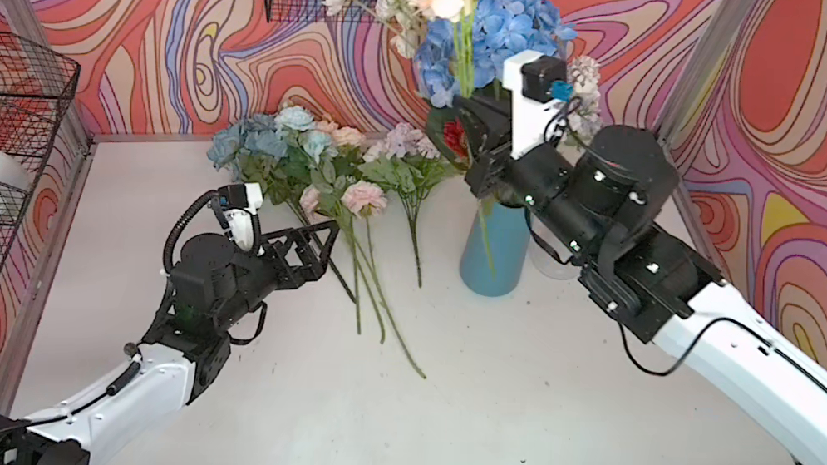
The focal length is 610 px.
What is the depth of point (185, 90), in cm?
119.5
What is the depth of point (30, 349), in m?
0.94
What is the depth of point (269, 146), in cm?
110.3
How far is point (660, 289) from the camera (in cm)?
49.0
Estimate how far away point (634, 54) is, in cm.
115.5
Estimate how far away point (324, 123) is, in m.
1.19
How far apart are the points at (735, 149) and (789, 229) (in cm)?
18.1
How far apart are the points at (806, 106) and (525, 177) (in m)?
0.62
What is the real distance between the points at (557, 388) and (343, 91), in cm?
66.1
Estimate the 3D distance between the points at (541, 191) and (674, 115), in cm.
84.7
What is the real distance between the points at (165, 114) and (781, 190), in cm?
109.4
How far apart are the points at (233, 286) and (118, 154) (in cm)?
71.2
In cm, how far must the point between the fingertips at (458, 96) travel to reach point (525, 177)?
12.6
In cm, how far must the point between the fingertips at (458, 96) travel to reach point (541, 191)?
14.6
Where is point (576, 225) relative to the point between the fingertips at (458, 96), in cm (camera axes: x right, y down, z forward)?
8.5, 13.2, -10.5
